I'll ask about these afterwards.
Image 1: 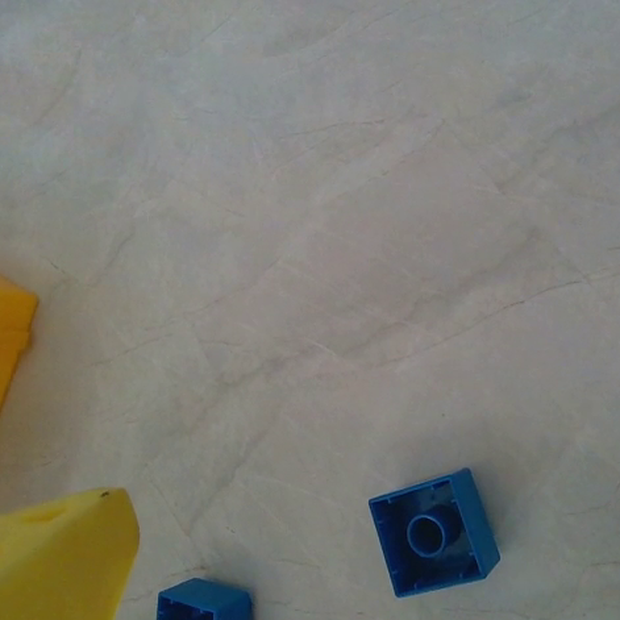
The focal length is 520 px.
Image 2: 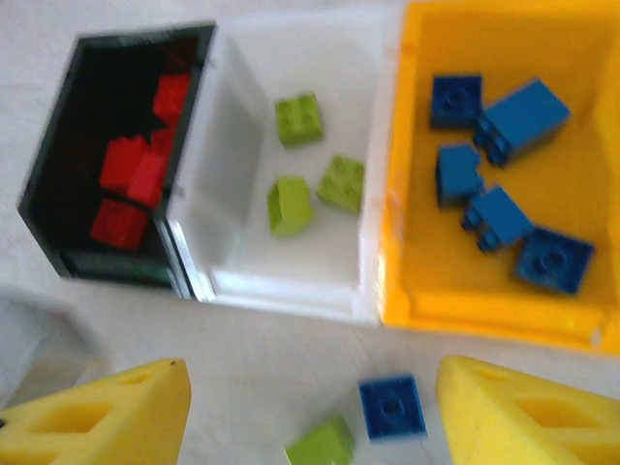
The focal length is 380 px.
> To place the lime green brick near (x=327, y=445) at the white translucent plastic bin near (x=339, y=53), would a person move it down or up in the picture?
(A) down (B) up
B
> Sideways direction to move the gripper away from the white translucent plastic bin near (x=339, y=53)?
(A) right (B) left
B
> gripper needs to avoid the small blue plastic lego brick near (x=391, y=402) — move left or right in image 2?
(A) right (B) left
B
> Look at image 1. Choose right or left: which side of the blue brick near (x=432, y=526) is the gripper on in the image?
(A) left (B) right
A
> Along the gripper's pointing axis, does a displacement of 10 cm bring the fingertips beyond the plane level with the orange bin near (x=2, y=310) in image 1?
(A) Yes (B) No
B
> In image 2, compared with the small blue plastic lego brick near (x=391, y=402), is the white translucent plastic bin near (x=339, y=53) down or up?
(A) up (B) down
A
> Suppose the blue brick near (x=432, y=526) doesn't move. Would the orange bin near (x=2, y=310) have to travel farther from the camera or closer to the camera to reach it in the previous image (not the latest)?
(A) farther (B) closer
B
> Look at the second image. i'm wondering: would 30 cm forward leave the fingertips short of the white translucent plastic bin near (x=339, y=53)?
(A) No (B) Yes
A
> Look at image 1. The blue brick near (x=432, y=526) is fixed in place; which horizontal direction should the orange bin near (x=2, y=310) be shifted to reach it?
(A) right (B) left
A
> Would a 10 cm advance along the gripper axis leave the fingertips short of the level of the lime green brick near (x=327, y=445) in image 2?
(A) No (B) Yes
A
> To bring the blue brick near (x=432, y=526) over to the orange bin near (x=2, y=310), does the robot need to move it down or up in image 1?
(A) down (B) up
B
